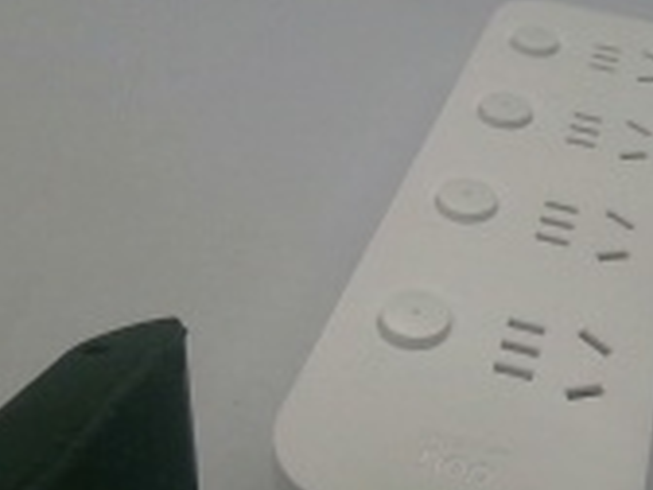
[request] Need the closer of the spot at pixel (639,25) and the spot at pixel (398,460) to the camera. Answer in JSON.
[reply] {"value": "spot at pixel (398,460)"}
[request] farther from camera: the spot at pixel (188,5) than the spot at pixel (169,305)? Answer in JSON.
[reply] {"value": true}
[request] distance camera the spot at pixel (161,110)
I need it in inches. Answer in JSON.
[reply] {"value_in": 11.2}
